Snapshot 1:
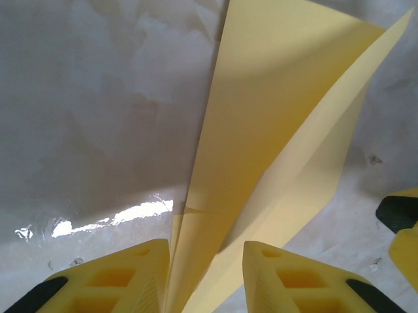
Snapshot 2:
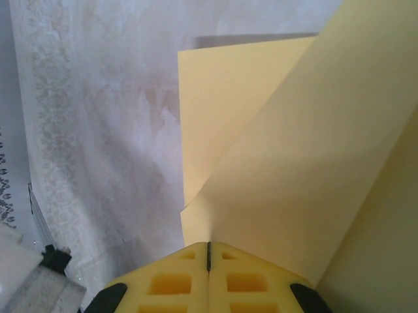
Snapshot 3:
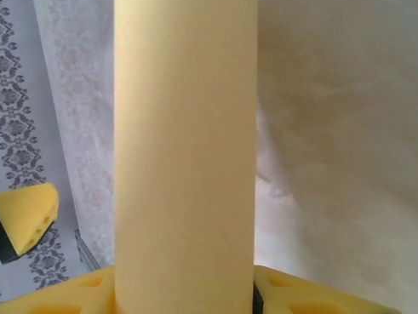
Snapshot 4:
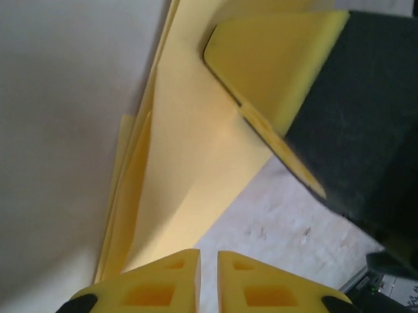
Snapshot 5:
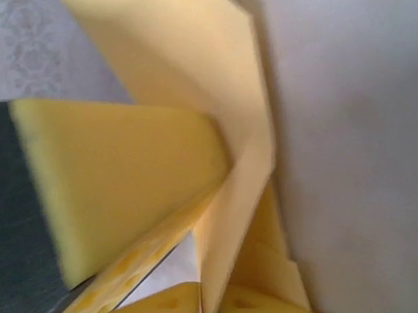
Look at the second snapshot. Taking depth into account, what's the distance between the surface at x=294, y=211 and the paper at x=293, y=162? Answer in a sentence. From the surface at x=294, y=211 to the paper at x=293, y=162 it is 0.5 in.
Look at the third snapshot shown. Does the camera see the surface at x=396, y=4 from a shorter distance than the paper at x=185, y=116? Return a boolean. False
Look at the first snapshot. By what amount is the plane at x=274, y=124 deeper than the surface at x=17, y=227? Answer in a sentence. The range offset of the plane at x=274, y=124 beyond the surface at x=17, y=227 is 1.2 in.
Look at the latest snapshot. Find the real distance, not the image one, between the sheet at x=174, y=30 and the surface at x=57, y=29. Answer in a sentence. The distance separating the sheet at x=174, y=30 and the surface at x=57, y=29 is roughly 5.1 in.
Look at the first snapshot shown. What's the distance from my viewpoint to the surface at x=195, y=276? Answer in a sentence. The camera is separated from the surface at x=195, y=276 by 5.3 in.
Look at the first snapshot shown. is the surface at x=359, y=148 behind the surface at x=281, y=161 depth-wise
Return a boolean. True
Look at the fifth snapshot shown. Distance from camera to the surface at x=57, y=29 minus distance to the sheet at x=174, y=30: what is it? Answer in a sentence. Relative to the sheet at x=174, y=30, the surface at x=57, y=29 is further back by 4.1 in.
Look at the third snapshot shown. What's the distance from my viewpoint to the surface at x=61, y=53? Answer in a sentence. The range from the camera to the surface at x=61, y=53 is 17.7 in.
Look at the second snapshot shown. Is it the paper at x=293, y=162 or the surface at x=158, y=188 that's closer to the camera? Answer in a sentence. In the depth comparison of the paper at x=293, y=162 and the surface at x=158, y=188, the closer one is the paper at x=293, y=162.
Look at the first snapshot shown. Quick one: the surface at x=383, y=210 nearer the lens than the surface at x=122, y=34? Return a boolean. False
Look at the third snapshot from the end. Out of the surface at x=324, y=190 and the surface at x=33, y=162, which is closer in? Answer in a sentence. Of the surface at x=324, y=190 and the surface at x=33, y=162, the lower depth value goes to the surface at x=324, y=190.
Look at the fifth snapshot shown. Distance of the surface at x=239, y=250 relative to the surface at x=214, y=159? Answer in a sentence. The actual distance between the surface at x=214, y=159 and the surface at x=239, y=250 is close to 0.8 in.
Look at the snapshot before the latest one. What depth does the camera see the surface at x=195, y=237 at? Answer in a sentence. The surface at x=195, y=237 has a depth from the camera of 5.2 in.
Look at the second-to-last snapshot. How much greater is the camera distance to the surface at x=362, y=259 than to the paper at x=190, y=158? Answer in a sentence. The additional distance from the camera to the surface at x=362, y=259, beyond the paper at x=190, y=158, is 10.2 in.
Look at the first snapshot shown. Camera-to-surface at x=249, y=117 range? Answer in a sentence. The surface at x=249, y=117 appears at a camera distance of 4.8 in.
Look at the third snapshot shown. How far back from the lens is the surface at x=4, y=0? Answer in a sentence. The range from the camera to the surface at x=4, y=0 is 21.9 in.
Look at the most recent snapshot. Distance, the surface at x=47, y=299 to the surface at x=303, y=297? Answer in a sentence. Measured point to point, the surface at x=47, y=299 and the surface at x=303, y=297 are 1.8 in apart.
